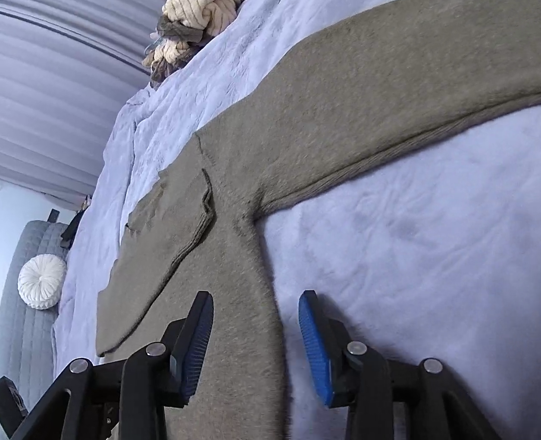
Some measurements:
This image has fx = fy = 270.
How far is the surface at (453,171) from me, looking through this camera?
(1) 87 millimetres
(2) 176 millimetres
1
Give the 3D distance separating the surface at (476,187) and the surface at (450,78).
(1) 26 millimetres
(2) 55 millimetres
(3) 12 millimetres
2
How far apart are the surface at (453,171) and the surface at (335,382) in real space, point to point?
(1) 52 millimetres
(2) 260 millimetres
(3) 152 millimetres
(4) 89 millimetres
4
